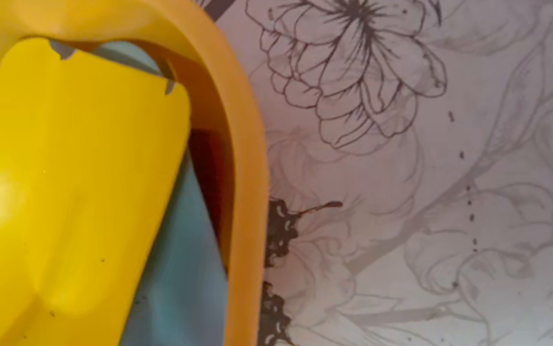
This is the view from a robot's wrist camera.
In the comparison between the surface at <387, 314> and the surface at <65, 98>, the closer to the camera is the surface at <65, 98>.
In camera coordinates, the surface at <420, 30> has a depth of 15.6 cm.
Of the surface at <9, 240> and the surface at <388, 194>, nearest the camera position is the surface at <9, 240>.
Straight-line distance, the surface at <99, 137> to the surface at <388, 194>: 8.7 cm.
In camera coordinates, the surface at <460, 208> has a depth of 15.0 cm.
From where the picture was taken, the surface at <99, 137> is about 11.9 cm away.
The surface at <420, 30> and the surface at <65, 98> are 10.5 cm apart.
